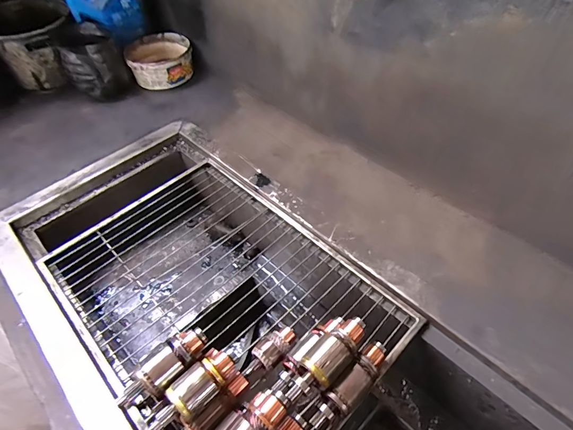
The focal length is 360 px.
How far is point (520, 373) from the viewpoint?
0.53 m

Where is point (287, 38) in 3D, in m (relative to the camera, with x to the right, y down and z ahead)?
(0.003, -0.395, 0.810)

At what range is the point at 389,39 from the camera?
2.075 feet

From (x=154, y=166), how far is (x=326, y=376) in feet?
2.26

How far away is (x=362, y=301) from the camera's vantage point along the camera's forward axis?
2.128 feet

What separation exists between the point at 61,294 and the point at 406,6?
2.557 ft

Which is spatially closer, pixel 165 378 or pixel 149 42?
pixel 165 378

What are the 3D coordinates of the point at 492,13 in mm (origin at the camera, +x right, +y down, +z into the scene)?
(282, -275, 495)

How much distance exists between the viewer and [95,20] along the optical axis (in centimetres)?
103.0

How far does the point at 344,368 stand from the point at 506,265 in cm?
36.3

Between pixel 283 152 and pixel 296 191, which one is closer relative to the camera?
pixel 296 191

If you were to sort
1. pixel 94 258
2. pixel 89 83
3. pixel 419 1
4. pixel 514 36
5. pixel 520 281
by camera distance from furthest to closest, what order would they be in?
pixel 89 83
pixel 94 258
pixel 520 281
pixel 419 1
pixel 514 36

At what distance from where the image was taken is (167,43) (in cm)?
113.4

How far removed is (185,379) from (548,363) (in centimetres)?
52.4

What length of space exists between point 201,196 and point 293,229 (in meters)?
0.24

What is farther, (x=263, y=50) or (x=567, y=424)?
(x=263, y=50)

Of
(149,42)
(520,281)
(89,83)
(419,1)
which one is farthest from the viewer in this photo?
(149,42)

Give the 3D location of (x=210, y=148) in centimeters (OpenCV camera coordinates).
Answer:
(-19.1, -16.8, 91.4)

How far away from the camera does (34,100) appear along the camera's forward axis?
1.05 m

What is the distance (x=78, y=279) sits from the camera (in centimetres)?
69.8

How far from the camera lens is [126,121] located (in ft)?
3.11

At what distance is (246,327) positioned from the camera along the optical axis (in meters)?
0.63

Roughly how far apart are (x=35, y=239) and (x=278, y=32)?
701 millimetres
